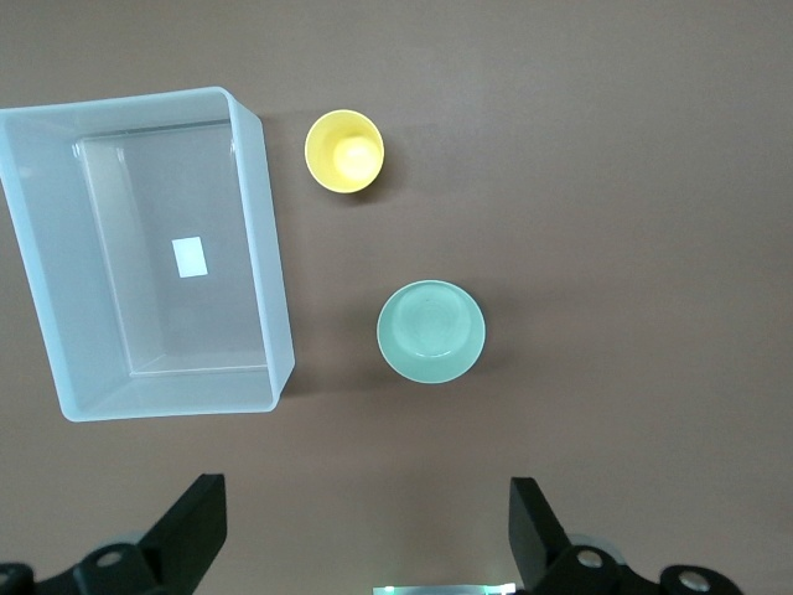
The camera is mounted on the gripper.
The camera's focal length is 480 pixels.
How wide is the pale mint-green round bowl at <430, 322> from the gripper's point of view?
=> 12.5 cm
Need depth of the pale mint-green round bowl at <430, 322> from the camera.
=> 58.2 cm
